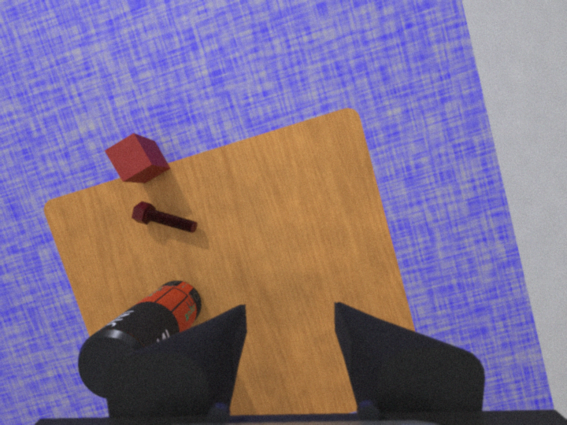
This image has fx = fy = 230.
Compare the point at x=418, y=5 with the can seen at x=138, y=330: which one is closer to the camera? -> the can seen at x=138, y=330
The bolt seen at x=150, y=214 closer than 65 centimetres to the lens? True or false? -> true
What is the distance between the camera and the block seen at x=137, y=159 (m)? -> 0.264 metres
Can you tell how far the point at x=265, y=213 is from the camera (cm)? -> 30.5 centimetres
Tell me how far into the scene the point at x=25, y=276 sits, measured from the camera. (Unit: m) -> 0.327 metres
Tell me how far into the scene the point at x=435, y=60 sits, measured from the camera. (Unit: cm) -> 28.2 centimetres
